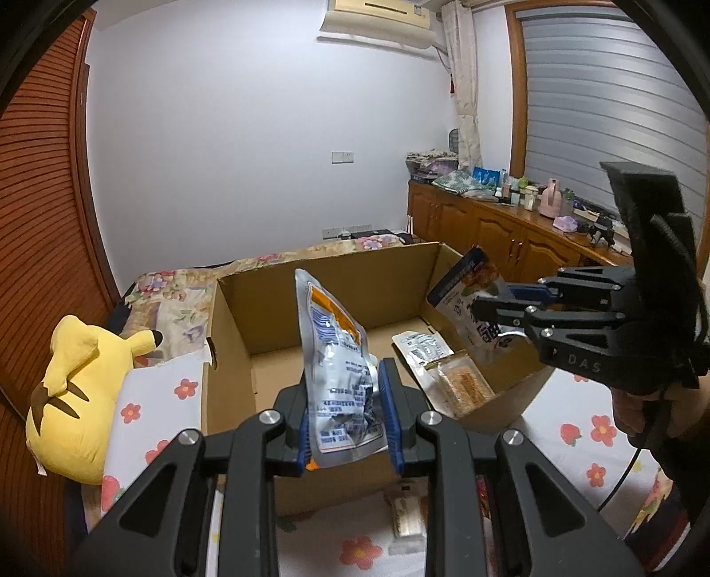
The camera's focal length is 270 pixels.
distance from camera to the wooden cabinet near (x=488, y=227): 57.3 in.
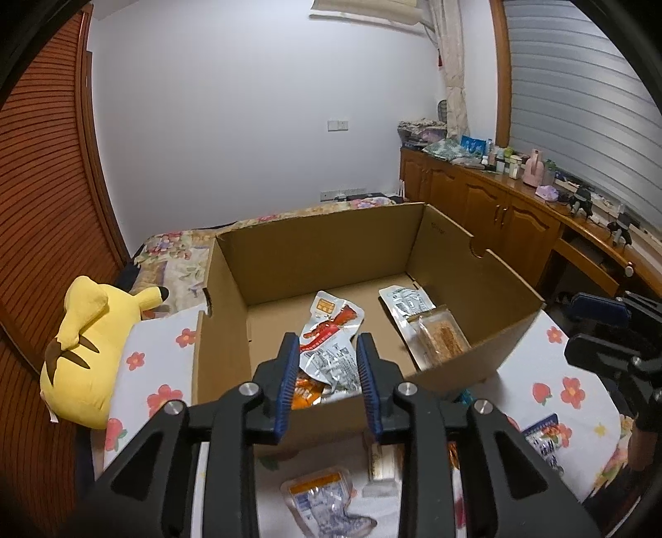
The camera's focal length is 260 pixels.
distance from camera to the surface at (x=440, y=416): 2.5 in.
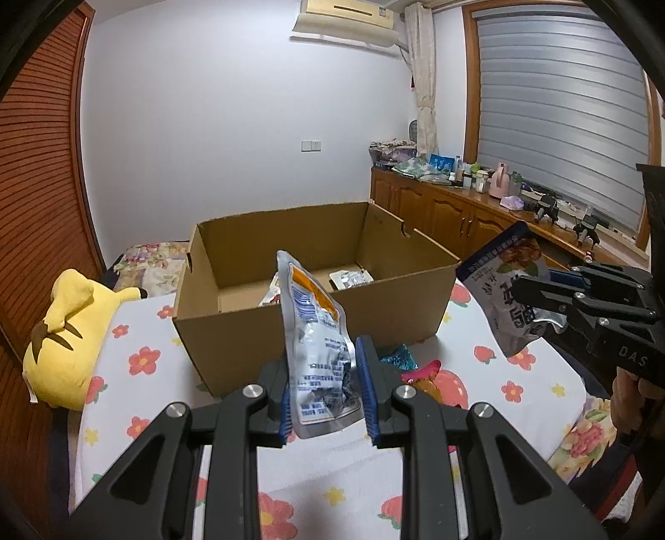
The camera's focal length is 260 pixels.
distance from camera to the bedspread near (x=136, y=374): 9.7 in.
